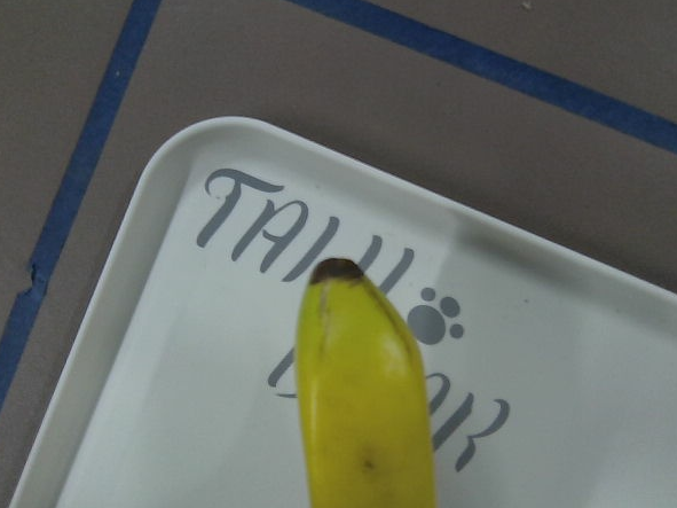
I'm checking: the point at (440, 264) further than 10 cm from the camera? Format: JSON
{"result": true}
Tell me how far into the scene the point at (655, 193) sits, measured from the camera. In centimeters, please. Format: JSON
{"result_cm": 18}
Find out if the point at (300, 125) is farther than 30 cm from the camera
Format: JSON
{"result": false}
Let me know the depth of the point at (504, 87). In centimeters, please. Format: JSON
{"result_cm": 19}
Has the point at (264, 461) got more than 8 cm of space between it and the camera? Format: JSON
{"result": true}
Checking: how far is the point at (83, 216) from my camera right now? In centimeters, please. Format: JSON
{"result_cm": 20}
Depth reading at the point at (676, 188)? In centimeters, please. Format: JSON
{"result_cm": 18}
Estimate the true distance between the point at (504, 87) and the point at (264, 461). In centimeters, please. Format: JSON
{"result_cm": 16}
